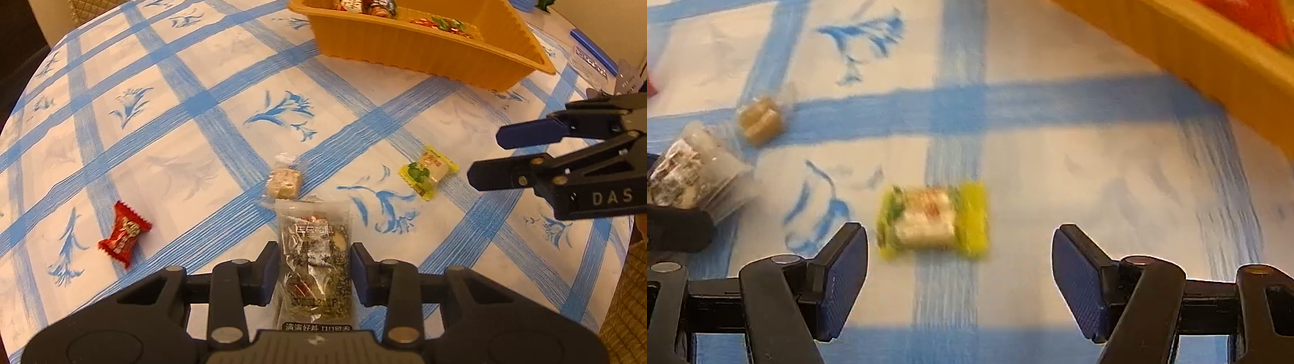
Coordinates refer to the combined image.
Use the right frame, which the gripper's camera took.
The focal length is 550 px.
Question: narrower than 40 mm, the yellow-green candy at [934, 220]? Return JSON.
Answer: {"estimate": true}

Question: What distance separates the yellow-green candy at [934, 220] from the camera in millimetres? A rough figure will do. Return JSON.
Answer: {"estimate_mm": 206}

